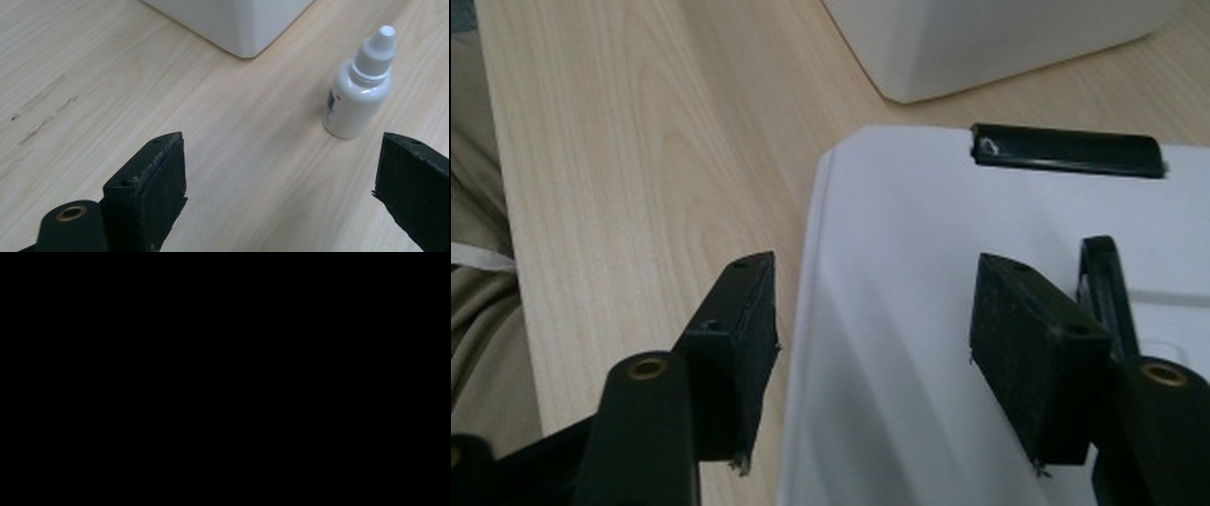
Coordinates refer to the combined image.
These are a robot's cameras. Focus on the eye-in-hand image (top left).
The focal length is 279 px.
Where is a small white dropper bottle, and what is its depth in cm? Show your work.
Pixel: (359, 92)
Opposite edges: (339, 69), (388, 93)
Span in the image = √((388 − 339)² + (93 − 69)²) = 55 px
Physical span ≈ 2.9 cm
Distance from the camera = focal length × physical span / span in the image = 279 × 2.9 / 55 = 14.7 cm
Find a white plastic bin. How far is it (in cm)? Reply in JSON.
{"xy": [242, 16], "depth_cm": 17.8}
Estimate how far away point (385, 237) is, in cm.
16.6
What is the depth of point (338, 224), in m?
0.170
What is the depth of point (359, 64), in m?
0.139
